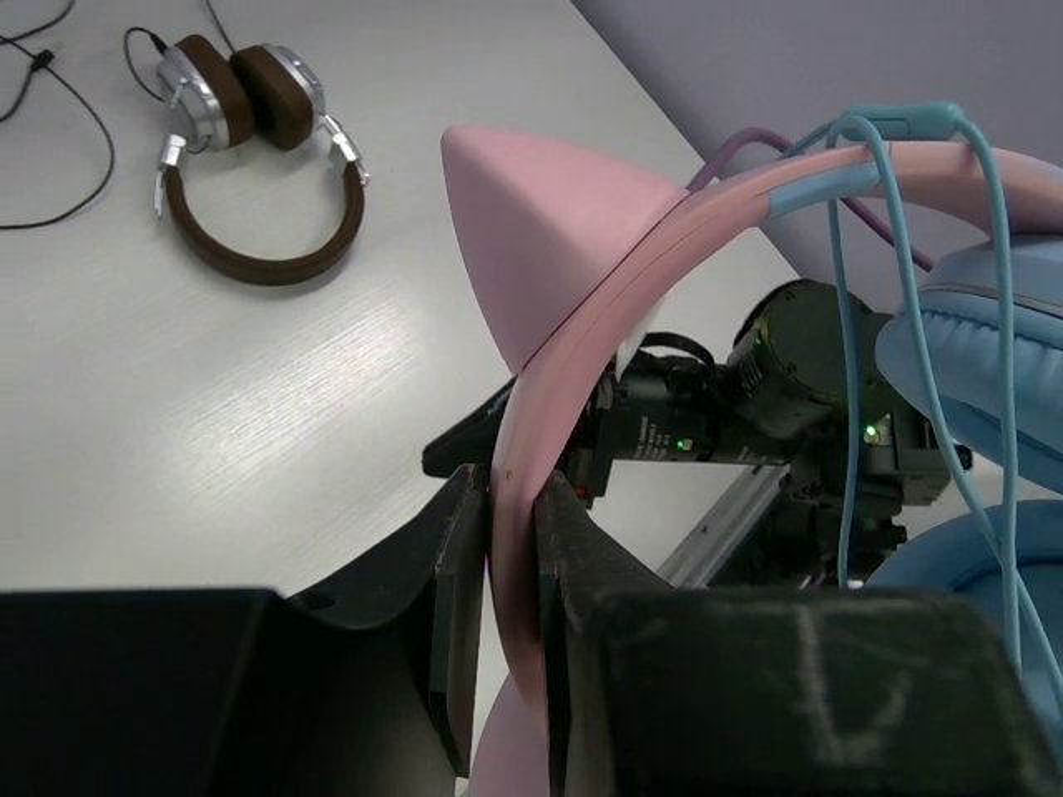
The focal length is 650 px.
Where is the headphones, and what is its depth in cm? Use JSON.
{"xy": [263, 92], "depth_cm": 50.4}
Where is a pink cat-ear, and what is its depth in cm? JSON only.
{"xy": [548, 211], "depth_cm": 11.8}
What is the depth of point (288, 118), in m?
0.516
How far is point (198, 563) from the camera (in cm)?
43.9
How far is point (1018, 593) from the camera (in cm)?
15.6
